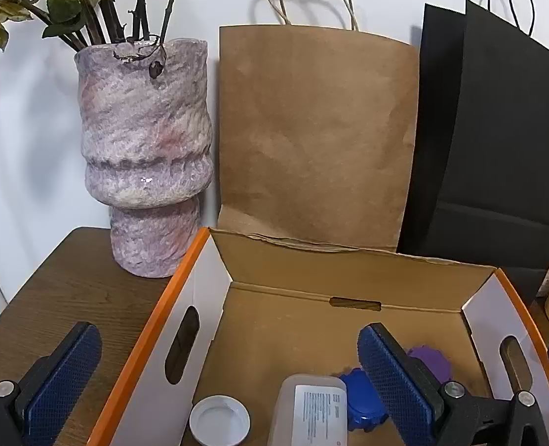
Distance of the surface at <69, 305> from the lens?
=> 248 mm
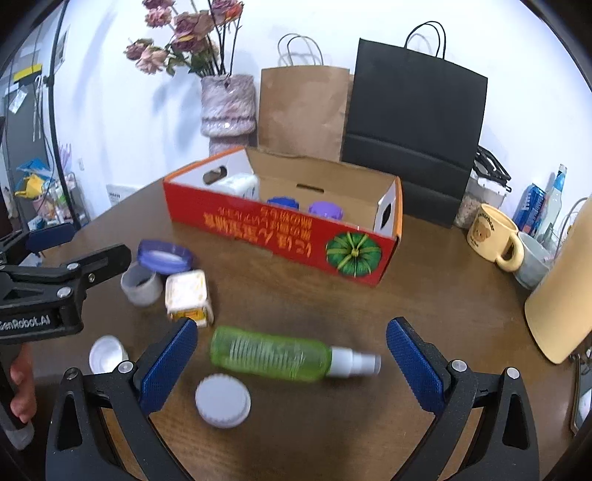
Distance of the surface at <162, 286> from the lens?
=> 216 mm
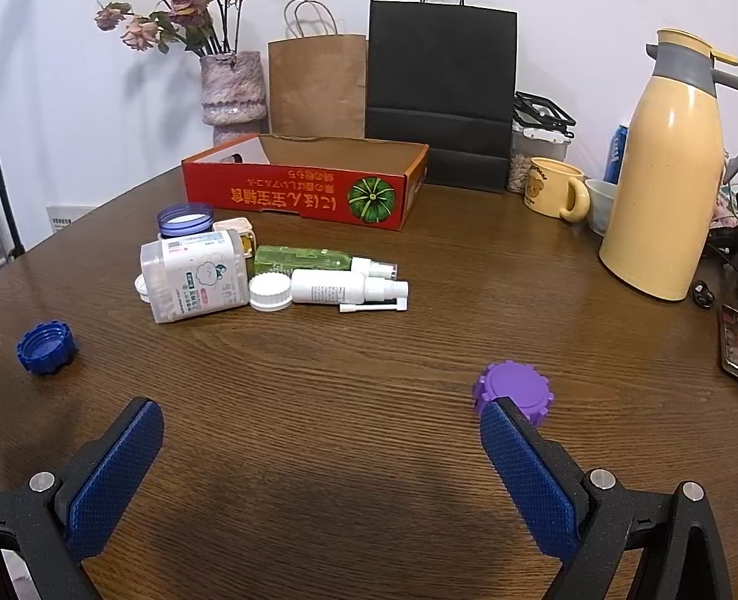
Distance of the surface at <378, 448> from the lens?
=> 207 mm
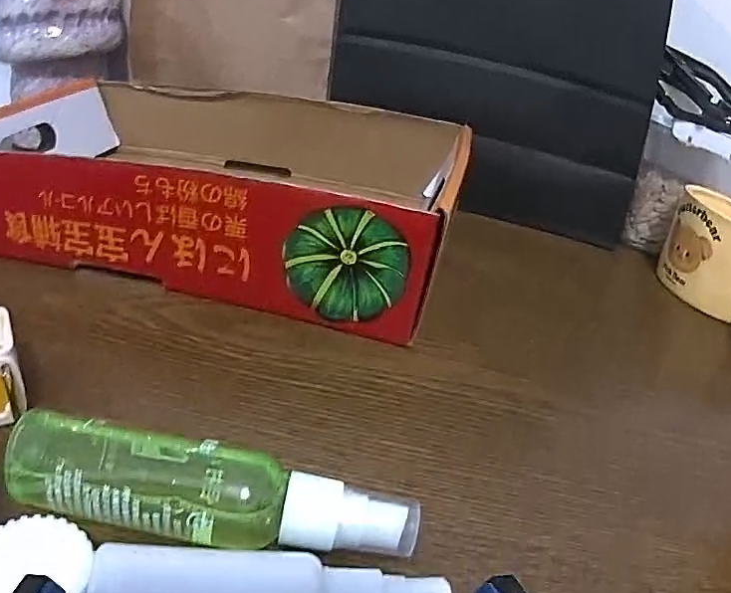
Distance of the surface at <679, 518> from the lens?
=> 219 mm
